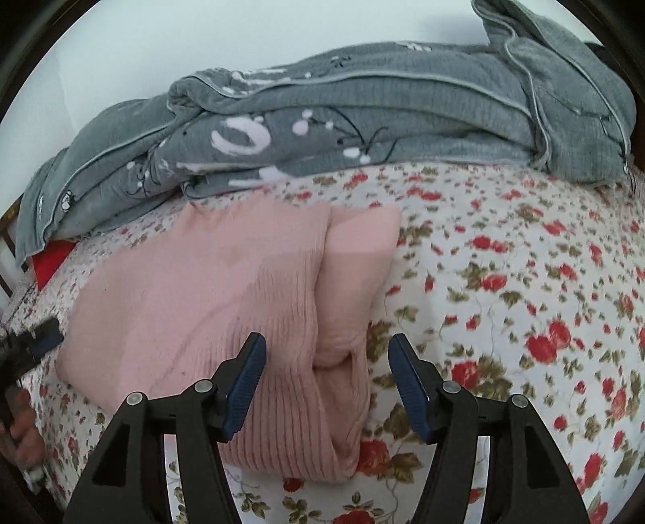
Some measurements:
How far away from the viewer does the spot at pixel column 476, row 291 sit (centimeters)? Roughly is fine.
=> approx. 14 cm
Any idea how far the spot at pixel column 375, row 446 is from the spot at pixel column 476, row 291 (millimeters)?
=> approx. 113 mm
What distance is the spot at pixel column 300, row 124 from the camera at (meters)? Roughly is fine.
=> approx. 0.29 m
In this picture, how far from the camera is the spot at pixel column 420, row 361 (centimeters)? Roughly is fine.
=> approx. 9 cm
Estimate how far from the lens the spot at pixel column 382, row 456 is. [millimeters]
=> approx. 87 mm
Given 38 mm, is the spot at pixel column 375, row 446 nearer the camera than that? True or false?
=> false
